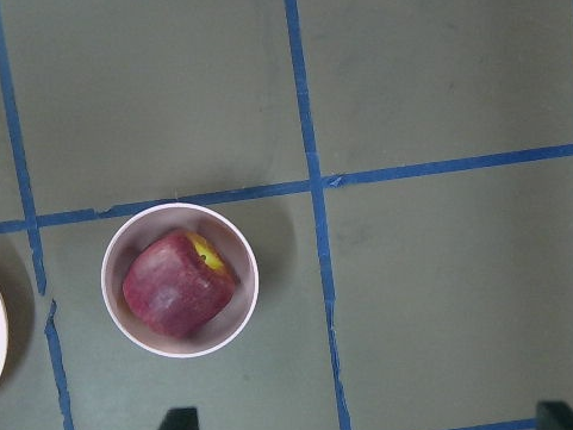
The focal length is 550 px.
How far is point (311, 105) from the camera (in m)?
0.461
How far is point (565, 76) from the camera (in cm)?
46.1
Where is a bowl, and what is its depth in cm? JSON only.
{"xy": [151, 223], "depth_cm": 44.0}
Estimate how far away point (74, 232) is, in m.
0.471
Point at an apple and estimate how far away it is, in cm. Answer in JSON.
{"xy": [179, 282], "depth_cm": 41.0}
